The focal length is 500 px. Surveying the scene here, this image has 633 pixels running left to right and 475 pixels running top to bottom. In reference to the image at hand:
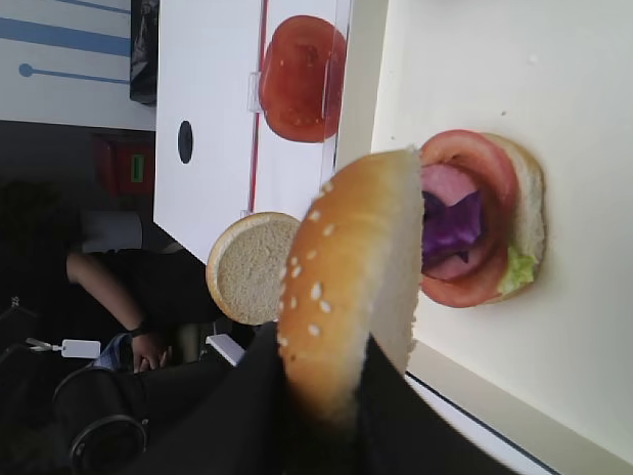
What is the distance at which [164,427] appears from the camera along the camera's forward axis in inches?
18.29

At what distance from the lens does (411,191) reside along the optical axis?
10.9 centimetres

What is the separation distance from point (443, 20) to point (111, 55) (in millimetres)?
1377

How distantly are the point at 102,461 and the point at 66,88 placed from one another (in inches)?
49.07

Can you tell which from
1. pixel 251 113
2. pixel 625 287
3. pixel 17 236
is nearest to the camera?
pixel 625 287

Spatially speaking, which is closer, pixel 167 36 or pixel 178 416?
pixel 178 416

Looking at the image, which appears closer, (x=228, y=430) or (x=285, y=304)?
(x=228, y=430)

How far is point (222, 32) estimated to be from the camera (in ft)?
1.86

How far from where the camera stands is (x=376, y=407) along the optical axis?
82 millimetres

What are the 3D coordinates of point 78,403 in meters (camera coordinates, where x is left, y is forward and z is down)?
(0.212, 0.453, 0.148)

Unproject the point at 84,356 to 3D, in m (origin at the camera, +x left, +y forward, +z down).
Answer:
(0.709, 1.549, 0.363)

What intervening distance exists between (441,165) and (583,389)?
123 mm

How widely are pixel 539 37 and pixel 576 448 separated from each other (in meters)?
0.19

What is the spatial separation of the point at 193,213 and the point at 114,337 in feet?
3.52

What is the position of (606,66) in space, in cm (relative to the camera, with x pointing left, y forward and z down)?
(-12.6, 21.7, -7.4)

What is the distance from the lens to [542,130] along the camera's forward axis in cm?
24.3

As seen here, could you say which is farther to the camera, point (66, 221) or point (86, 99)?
point (66, 221)

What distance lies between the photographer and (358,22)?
328 millimetres

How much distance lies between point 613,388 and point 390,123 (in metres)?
0.20

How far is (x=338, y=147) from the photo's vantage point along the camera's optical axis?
34.4 centimetres

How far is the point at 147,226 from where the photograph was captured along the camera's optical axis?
3422mm

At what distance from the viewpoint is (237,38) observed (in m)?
0.53

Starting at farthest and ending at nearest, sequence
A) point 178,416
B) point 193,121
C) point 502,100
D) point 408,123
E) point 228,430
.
point 193,121, point 178,416, point 408,123, point 502,100, point 228,430
